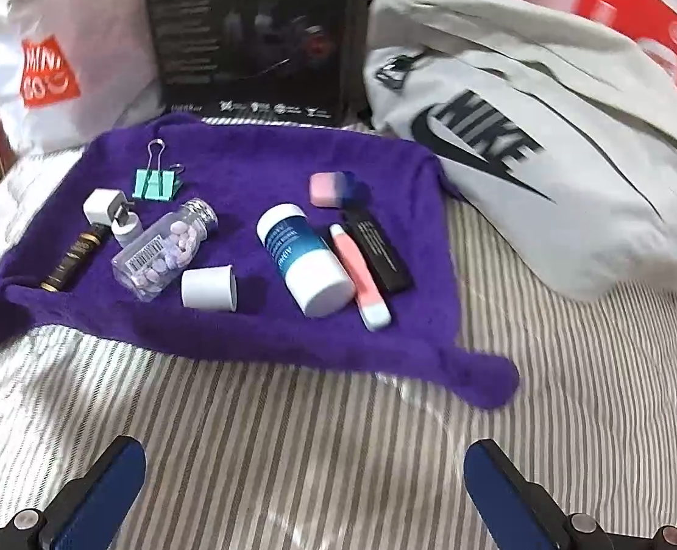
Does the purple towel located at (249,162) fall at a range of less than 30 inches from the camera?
yes
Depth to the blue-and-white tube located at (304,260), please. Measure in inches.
Roughly 9 inches.
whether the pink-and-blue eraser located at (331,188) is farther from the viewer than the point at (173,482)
yes
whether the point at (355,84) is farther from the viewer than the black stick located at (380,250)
yes
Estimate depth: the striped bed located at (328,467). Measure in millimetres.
187 millimetres, roughly.
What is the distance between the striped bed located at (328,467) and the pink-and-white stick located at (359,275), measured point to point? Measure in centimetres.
Close to 12 centimetres.
